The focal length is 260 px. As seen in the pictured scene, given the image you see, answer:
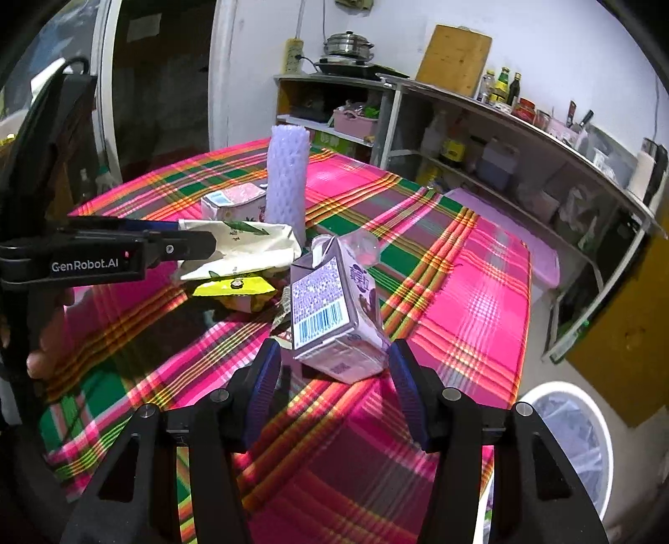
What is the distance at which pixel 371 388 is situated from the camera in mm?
147

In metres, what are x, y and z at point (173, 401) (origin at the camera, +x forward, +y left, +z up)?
(0.121, 0.096, -0.072)

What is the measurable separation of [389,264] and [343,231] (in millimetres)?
64

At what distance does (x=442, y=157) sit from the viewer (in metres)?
1.024

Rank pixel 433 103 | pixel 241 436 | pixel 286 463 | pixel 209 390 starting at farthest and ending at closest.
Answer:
pixel 433 103, pixel 209 390, pixel 286 463, pixel 241 436

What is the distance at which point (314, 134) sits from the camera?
116.7 cm

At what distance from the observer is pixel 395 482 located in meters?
0.105

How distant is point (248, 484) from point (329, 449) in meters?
0.049

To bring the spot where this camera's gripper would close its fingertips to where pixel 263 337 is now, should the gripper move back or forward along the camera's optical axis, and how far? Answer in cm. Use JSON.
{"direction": "forward", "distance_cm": 3.6}

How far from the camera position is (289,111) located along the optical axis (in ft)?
3.989

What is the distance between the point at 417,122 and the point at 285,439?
1.252m

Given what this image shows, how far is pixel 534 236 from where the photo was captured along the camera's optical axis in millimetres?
806

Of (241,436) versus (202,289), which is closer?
(241,436)

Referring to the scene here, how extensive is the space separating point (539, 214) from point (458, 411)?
1140 mm

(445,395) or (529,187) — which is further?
(529,187)

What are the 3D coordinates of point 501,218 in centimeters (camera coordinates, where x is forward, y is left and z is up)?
(85.3, -67.8, 25.2)

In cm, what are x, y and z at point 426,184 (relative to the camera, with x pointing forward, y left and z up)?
(115.8, -46.4, 48.2)

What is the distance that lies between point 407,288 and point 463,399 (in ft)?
0.493

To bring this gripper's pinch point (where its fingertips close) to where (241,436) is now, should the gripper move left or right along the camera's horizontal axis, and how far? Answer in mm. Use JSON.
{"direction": "left", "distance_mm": 28}

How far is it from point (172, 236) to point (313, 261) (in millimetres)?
87

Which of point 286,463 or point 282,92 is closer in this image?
point 286,463

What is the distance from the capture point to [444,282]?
0.227 meters

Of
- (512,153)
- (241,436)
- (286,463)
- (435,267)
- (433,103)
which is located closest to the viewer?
(241,436)

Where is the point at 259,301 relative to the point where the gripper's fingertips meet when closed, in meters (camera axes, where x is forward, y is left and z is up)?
(0.033, 0.048, 0.023)

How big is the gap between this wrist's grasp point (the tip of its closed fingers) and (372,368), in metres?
0.026

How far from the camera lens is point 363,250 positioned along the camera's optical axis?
0.565 feet

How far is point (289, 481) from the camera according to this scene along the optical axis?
101 millimetres
